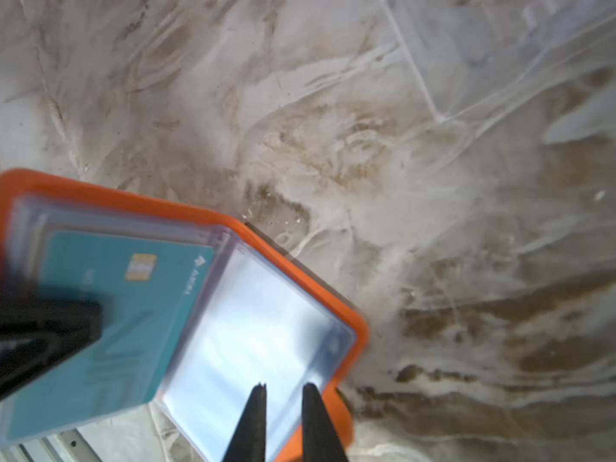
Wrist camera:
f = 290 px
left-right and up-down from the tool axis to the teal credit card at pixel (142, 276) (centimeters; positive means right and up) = -5.1, 2.7
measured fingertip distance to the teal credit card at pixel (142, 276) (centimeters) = 6.4
